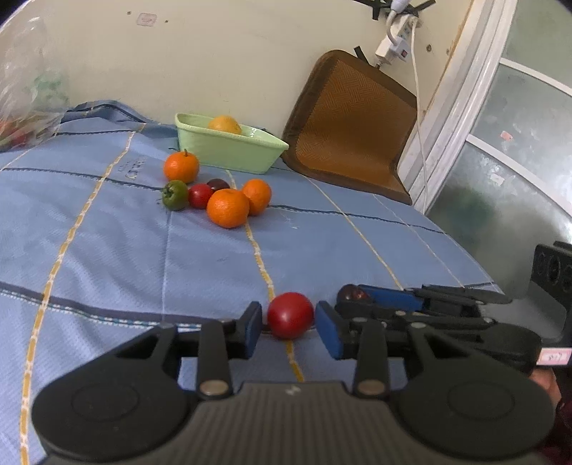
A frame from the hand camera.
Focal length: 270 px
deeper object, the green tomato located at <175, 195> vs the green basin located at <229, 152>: The green basin
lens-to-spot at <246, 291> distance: 182 millimeters
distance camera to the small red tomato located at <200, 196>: 235 millimeters
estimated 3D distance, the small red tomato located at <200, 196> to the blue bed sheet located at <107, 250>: 104 millimeters
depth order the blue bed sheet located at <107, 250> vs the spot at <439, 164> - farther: The spot at <439, 164>
